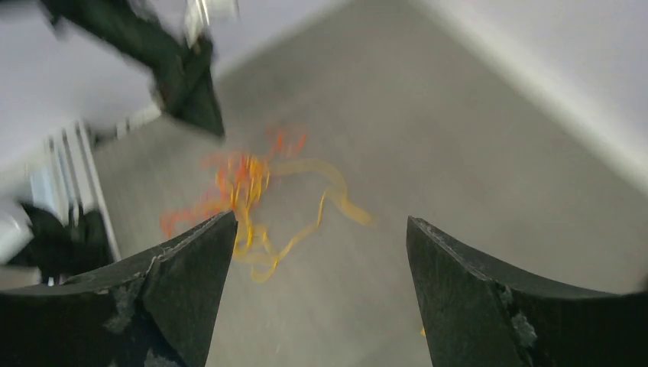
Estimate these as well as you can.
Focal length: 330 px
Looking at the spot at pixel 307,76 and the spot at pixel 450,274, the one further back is the spot at pixel 307,76.
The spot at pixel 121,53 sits 356 mm from the camera.
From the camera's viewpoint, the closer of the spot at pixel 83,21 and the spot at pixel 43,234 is the spot at pixel 83,21.
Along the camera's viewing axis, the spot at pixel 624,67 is 419 mm out.
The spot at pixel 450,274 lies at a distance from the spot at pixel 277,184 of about 448 mm.
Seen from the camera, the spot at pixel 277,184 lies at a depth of 531 mm.
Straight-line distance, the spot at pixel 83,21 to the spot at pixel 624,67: 633 mm.
